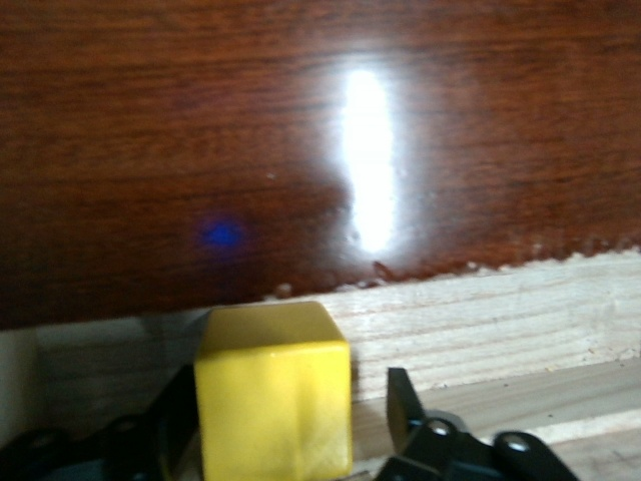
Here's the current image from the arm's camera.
Which is closer: the yellow block at column 271, row 391, the pale drawer floor at column 500, row 311?
Answer: yellow block
Quick check: how far is point column 60, row 80 from point column 620, row 396 in centimeters? Leave out the unit.
Answer: 24.0
Does point column 312, row 58 lie farther from the camera than point column 514, row 443? Yes or no?
Answer: no
Who's closer to the camera, point column 60, row 80 or point column 372, row 448?
Answer: point column 60, row 80
Range to point column 548, row 68 in centimeters? Leave out the unit.
Answer: 8.7
If you measured straight from the yellow block at column 271, row 391 to the pale drawer floor at column 500, row 311 with a ruler, what would you get in centimeters? Leave out the unit.
Answer: 13.1
